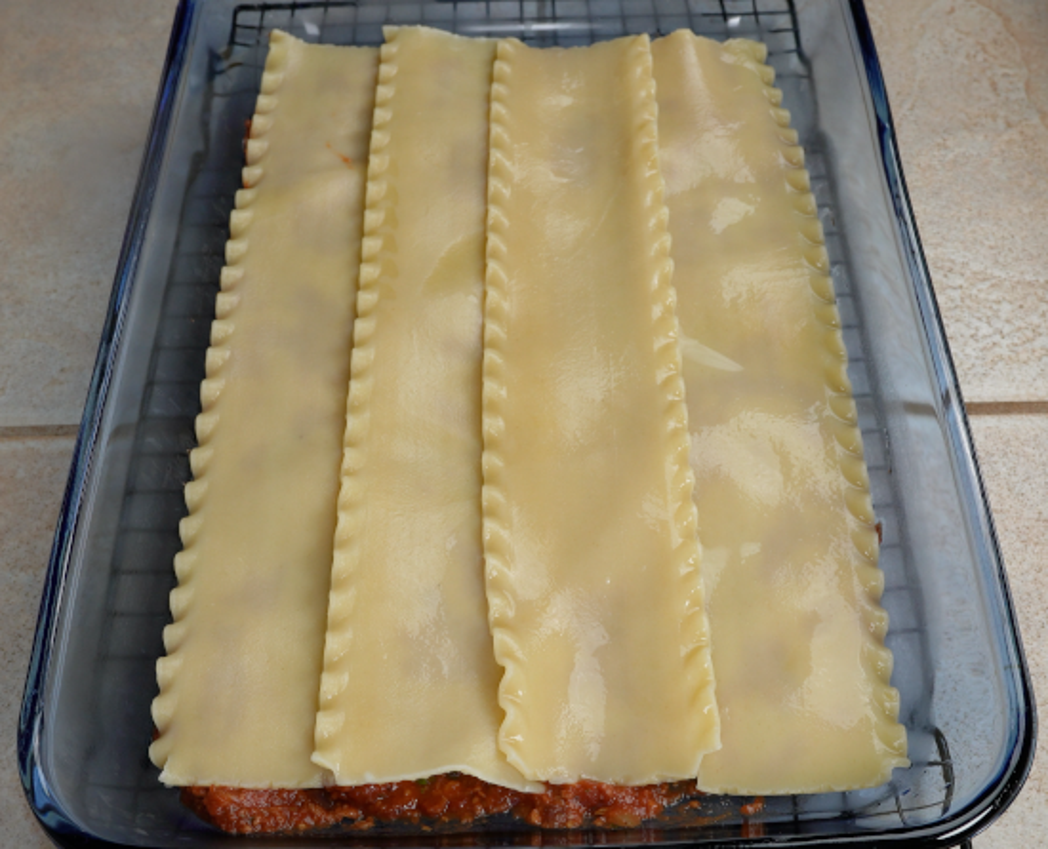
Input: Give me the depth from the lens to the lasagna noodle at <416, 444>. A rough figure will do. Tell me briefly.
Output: 434 millimeters from the camera.
